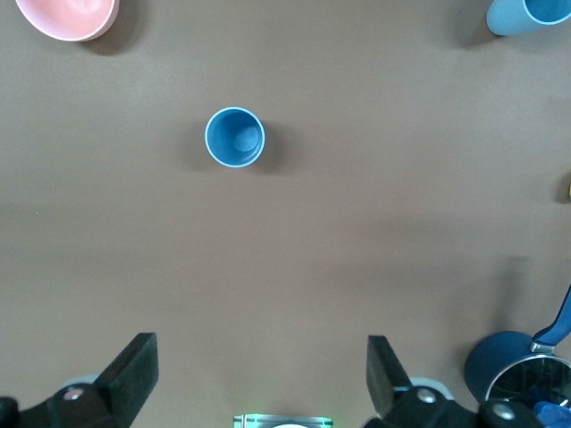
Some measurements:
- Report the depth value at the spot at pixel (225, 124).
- 52.9 cm
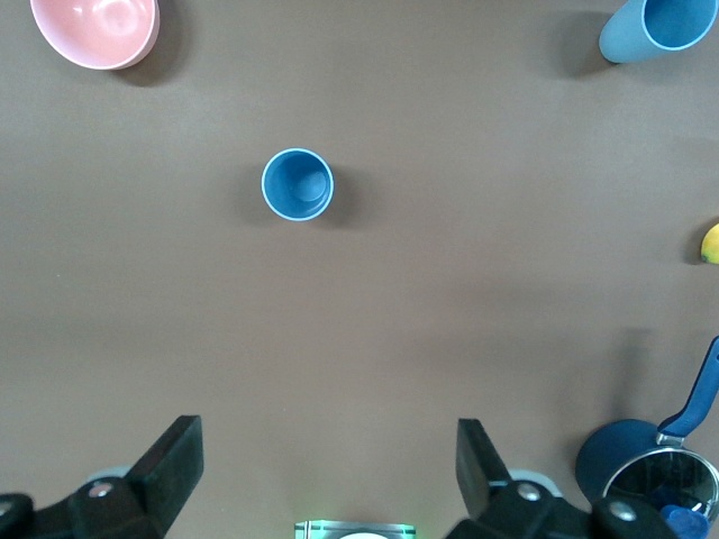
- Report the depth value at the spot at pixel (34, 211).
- 58.2 cm
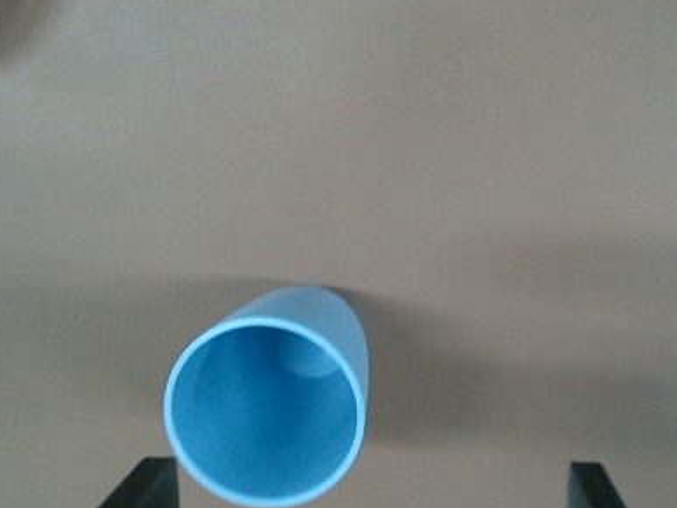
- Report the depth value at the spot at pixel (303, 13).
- 34.0 cm
